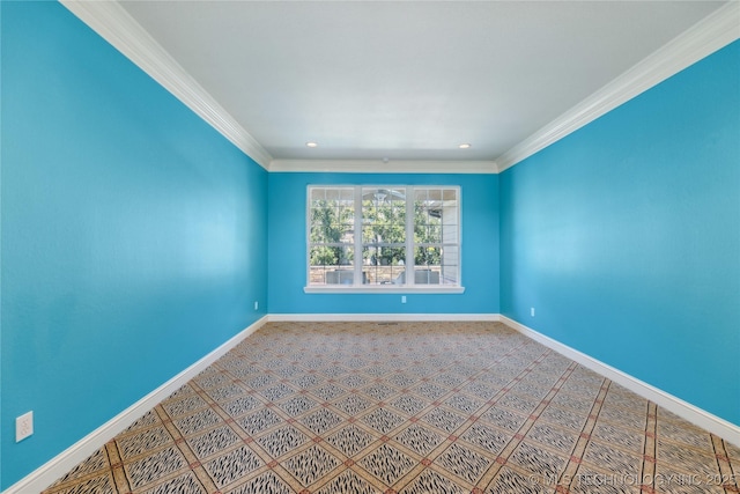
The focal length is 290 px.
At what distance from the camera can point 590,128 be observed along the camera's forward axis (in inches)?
120

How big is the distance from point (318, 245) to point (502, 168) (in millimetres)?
3428

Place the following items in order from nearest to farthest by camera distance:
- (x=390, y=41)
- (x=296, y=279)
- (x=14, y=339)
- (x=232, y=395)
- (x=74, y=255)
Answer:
1. (x=14, y=339)
2. (x=74, y=255)
3. (x=390, y=41)
4. (x=232, y=395)
5. (x=296, y=279)

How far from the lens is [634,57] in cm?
227

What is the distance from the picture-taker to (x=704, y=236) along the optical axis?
2021 millimetres

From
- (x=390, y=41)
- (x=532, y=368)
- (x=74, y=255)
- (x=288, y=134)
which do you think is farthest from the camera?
(x=288, y=134)

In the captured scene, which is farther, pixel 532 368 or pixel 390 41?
pixel 532 368

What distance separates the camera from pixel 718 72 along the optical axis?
6.38ft

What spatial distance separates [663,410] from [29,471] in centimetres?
405

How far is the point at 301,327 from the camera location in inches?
181

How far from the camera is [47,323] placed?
153cm

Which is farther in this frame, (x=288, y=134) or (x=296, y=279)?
(x=296, y=279)

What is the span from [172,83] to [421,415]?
3.35 meters

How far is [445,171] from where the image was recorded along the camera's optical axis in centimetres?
507

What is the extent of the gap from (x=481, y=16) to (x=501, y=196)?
362 centimetres

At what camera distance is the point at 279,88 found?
2.71 metres

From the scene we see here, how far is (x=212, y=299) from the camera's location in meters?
3.16

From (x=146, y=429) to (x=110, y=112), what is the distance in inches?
84.4

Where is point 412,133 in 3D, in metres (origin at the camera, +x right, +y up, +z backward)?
(0.55, 1.47, -3.78)

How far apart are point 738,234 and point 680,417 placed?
1.38 m

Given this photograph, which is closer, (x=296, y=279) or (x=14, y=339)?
(x=14, y=339)

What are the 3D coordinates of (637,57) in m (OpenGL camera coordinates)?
(2.08, 1.47, -2.27)

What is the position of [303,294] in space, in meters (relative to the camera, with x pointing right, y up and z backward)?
(-1.14, -0.81, -5.00)
